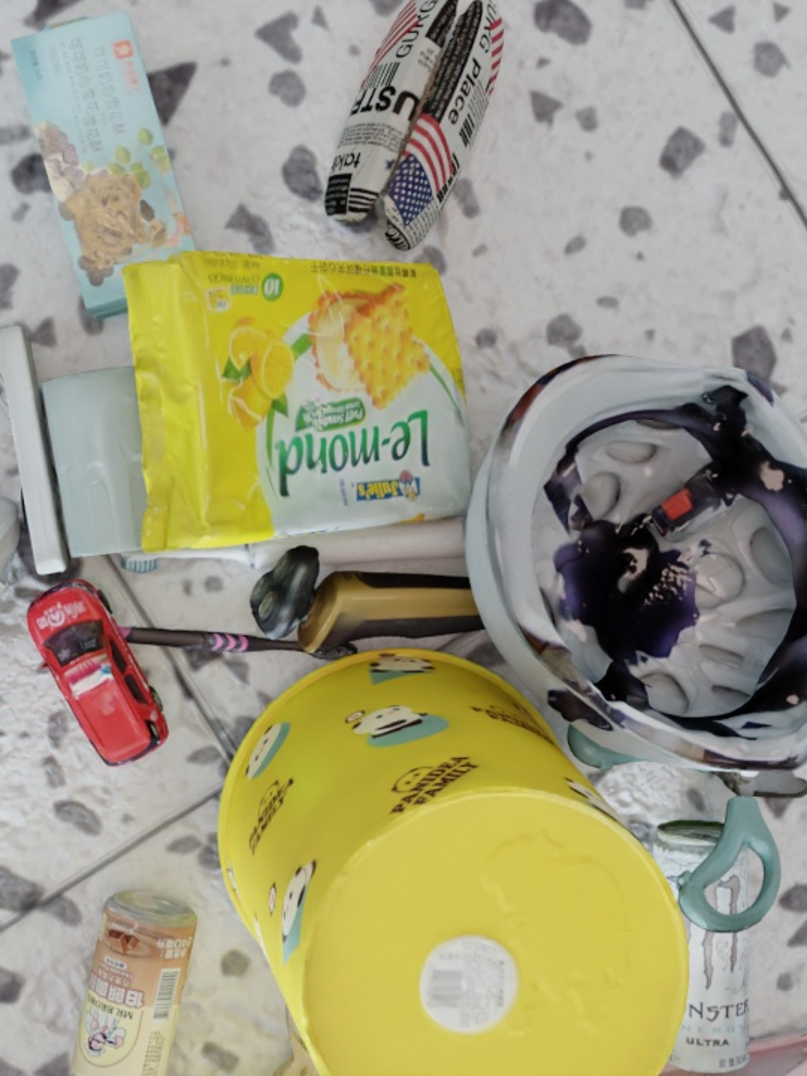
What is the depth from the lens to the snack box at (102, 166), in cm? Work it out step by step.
Edges: (44, 29), (124, 310)
Real span parallel to the image plane: about 18.0 cm
Apparent span = sqrt((124 - 44)^2 + (310 - 29)^2) = 292 px
Focal length: about 1370 px
Depth = focal length * real span / apparent span = 1370 * 18.0 / 292 = 84.5 cm
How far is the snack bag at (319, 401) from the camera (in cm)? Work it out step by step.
Edges: (135, 397), (465, 397)
Real span parallel to the image plane: about 19.1 cm
Apparent span = 465 - 135 = 330 px
Depth = focal length * real span / apparent span = 1370 * 19.1 / 330 = 79.3 cm
